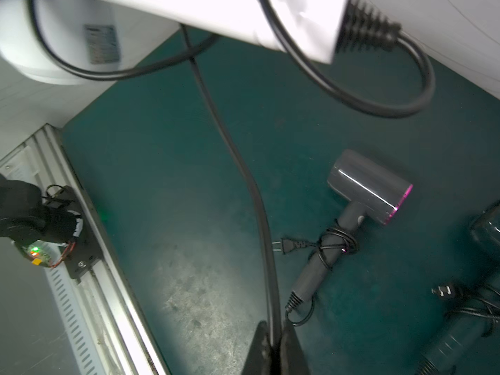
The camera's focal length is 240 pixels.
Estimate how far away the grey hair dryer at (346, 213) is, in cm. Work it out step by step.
Actual span ≈ 22.4 cm
Endpoints: (292, 289), (381, 166)
Span in pixels = sqrt((381 - 292)^2 + (289 - 166)^2) = 152 px
Distance = focal length * actual span / span in pixels = 240 * 22.4 / 152 = 35.4 cm
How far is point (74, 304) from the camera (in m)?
0.465
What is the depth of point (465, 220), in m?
0.382
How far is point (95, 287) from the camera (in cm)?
46.8
